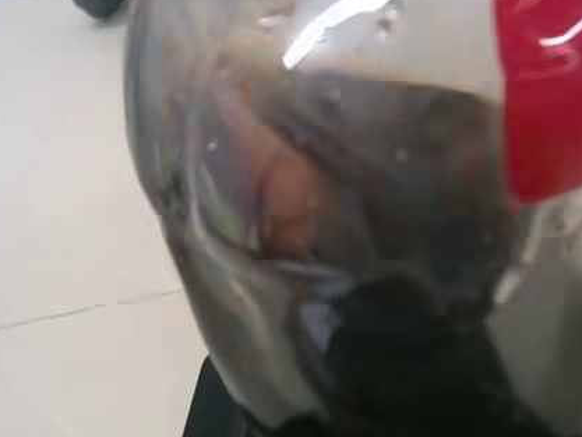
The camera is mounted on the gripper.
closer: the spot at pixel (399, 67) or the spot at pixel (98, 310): The spot at pixel (98, 310)
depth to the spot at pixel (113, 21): 33.8 cm
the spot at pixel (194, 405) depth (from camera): 7.3 cm
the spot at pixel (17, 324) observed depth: 18.1 cm
